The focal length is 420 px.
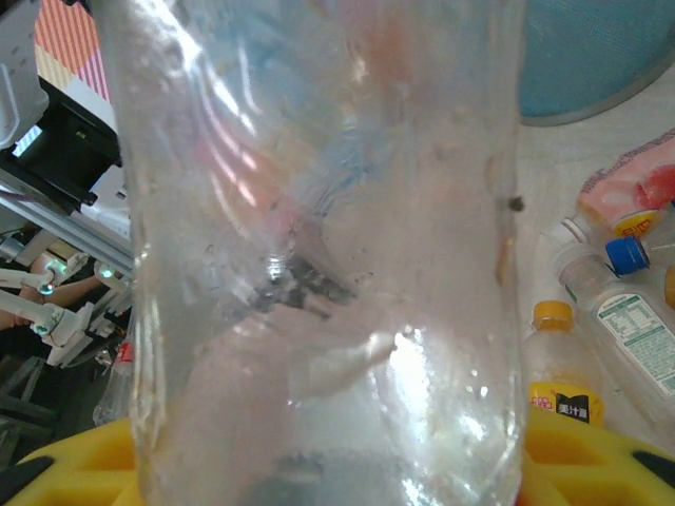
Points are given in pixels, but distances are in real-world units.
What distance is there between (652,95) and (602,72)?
6.6 cm

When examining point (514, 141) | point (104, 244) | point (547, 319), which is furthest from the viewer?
point (104, 244)

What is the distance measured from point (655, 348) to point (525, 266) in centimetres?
17.1

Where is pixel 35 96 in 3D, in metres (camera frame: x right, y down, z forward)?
(-0.233, -0.124, 0.321)

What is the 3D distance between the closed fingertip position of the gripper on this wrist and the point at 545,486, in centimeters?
4.7

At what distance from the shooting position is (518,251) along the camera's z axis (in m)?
0.456

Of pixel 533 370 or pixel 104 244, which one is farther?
pixel 104 244

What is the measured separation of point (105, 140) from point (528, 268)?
44.5 cm

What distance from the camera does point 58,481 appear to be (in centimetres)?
5.7

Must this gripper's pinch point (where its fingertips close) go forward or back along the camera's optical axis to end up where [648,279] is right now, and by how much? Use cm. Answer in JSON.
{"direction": "forward", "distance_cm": 25.5}

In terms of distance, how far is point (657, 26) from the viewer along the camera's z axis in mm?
427

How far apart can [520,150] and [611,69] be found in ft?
0.418

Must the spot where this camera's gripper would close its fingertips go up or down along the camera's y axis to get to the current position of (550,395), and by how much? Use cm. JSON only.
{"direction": "down", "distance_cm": 6.8}

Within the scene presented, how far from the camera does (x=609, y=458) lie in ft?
0.200

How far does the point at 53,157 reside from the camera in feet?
1.225

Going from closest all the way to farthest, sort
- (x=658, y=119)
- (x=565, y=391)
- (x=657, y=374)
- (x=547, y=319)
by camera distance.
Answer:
(x=657, y=374) < (x=565, y=391) < (x=547, y=319) < (x=658, y=119)

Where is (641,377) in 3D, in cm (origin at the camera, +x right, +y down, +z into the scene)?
(20.6, 8.2, 27.3)

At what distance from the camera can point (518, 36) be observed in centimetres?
41.9

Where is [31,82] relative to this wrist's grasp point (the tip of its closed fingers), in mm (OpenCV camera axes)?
(-220, -160, 205)

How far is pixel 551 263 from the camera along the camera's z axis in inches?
16.68

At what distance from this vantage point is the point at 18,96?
293mm

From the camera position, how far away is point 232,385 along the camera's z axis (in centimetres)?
4.4

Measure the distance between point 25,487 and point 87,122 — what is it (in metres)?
0.416

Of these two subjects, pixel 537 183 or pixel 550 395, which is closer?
pixel 550 395

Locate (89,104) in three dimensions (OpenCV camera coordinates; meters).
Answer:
(-0.373, -0.229, 0.628)

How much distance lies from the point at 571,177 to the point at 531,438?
18.76 inches
